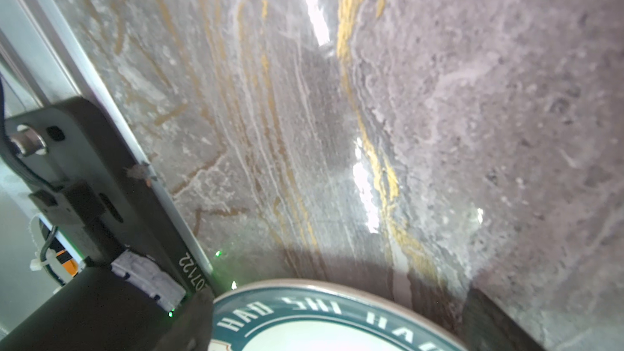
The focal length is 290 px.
Prompt: Is the straight-line distance from the robot's fingertips to the lettered-rim plate at (267, 303) at most 0.03 m? True or false?
Response: false

Prompt: Tell me the move, in the camera's own directions (left/right, up/down, forward/back), that brings the lettered-rim plate at (267, 303) to where the blue-patterned plate at (307, 341) is.
Response: right: 0.016 m, down: 0.021 m, forward: 0.009 m

